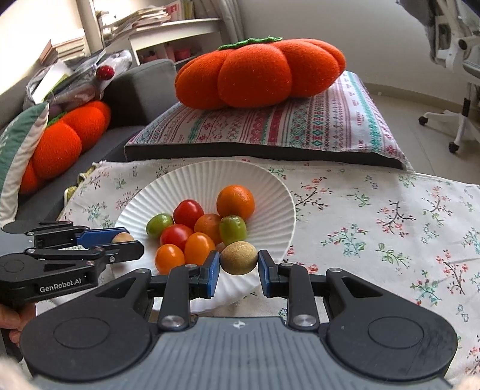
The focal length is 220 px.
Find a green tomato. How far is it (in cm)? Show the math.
Pixel: (232, 230)
Endpoints: (220, 233), (245, 225)
Span in the image = sqrt((245 - 220)^2 + (233 - 225)^2) = 26 px
Physical span ≈ 2.7 cm
Distance = focal length * physical span / span in the image = 220 * 2.7 / 26 = 22.8 cm
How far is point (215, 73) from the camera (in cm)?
33.1
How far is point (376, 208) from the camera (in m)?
0.250
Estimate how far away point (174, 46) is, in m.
1.457
